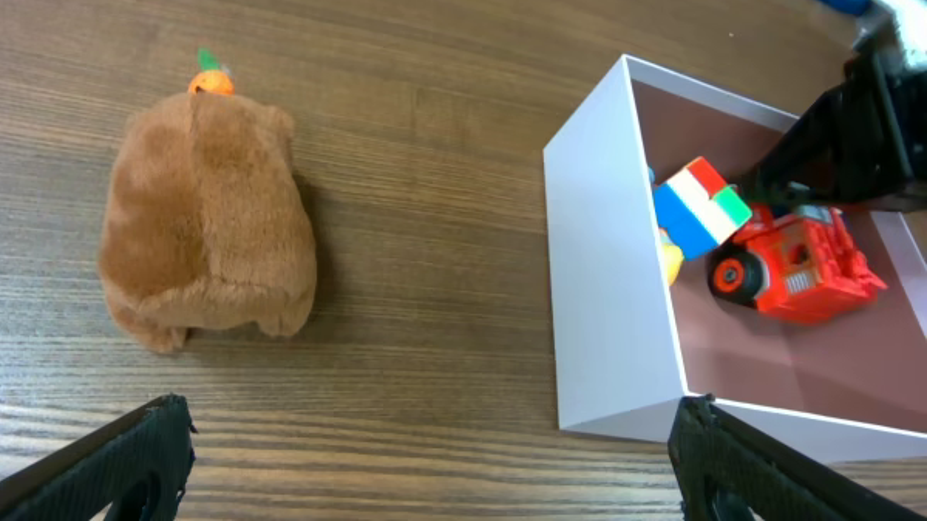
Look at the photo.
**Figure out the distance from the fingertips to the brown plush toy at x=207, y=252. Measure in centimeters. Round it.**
11 centimeters in a straight line.

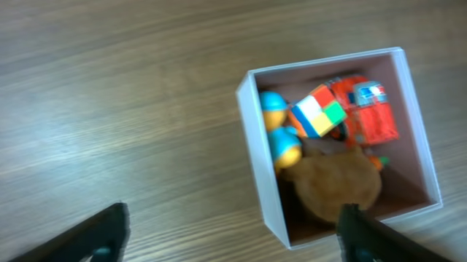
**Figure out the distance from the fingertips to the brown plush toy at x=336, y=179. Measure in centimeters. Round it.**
22 centimeters in a straight line.

